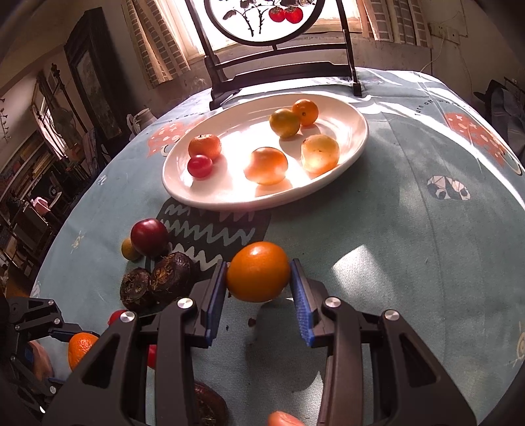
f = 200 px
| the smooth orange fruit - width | 3.6 centimeters. |
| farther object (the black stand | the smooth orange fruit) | The black stand. |
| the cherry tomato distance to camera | 22.3 centimeters. |
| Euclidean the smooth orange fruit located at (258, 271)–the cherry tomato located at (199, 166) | 16.3 centimeters. |
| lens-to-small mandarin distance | 23.6 centimeters. |
